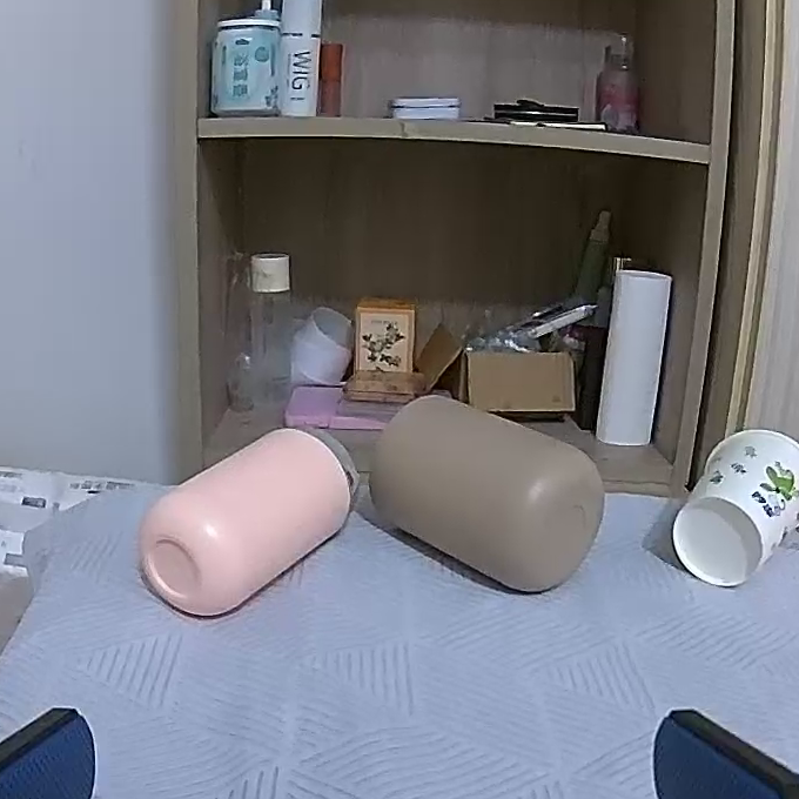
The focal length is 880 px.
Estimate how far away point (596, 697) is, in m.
0.352
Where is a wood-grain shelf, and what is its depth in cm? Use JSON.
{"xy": [455, 127], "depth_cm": 70.9}
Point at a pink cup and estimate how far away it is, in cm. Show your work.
Pixel: (241, 526)
Opposite edges: (208, 467), (286, 572)
Span in the image = √((286 - 208)² + (572 - 467)²) = 131 px
Real span ≈ 6.1 cm
Distance = focal length × real span / span in the image = 880 × 6.1 / 131 = 41.0 cm
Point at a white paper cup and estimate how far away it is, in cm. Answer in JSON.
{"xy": [743, 508], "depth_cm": 41.9}
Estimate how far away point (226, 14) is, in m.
0.758
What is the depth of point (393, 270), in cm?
102.9
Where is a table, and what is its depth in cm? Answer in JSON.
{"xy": [471, 727], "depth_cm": 33.1}
